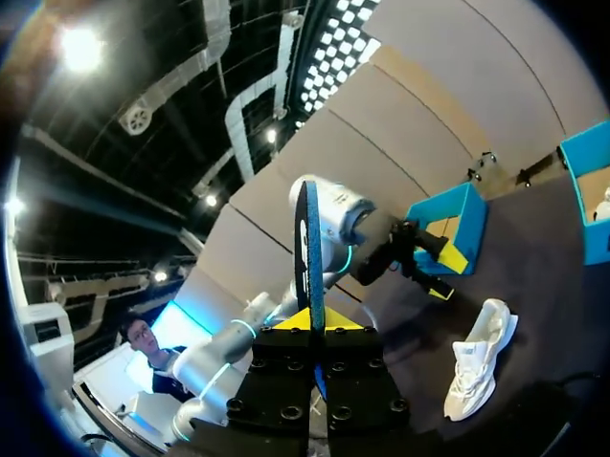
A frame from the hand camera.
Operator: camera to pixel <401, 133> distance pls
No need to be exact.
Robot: 181 cm.
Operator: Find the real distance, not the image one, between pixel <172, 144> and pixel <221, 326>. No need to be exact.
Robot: Somewhere around 445 cm.
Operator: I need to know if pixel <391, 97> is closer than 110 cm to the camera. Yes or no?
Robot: No.
